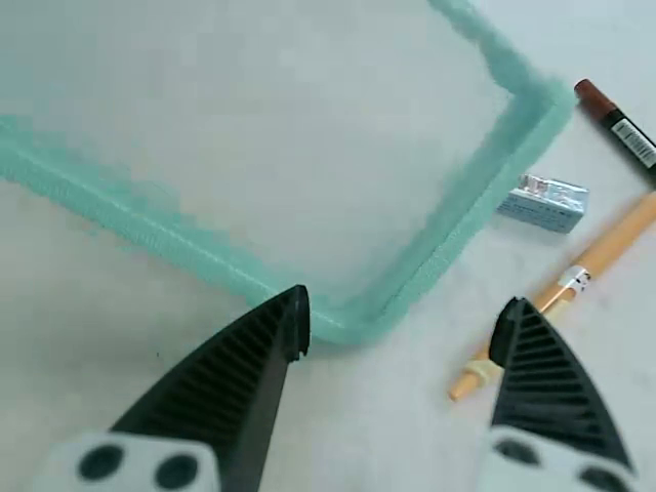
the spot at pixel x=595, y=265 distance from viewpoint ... 18 cm
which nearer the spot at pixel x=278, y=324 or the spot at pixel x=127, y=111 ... the spot at pixel x=278, y=324
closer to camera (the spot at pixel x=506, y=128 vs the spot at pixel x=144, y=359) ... the spot at pixel x=144, y=359
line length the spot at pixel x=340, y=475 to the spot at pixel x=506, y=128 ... 17 cm
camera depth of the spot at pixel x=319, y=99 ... 24 cm
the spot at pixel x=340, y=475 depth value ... 15 cm
